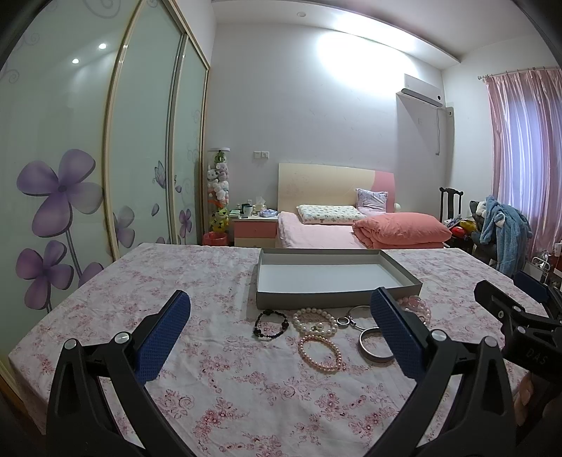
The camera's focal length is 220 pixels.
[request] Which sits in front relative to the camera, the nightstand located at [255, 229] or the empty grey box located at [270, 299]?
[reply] Of the nightstand located at [255, 229] and the empty grey box located at [270, 299], the one in front from the camera's view is the empty grey box.
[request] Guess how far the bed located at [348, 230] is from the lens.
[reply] The camera is separated from the bed located at [348, 230] by 1.94 m.
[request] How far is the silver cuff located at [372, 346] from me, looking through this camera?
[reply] In this image, the depth of the silver cuff located at [372, 346] is roughly 0.26 m.
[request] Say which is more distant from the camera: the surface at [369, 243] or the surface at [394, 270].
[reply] From the camera's viewpoint, the farther of the surface at [369, 243] and the surface at [394, 270] is the surface at [369, 243].
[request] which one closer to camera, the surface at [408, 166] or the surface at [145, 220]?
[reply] Comparing how far the surface at [408, 166] and the surface at [145, 220] are from the camera, the nearer is the surface at [145, 220].
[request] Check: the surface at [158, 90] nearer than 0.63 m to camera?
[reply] no
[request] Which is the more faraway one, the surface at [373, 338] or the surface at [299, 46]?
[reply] Between the surface at [373, 338] and the surface at [299, 46], the one lying at greater depth is the surface at [299, 46].
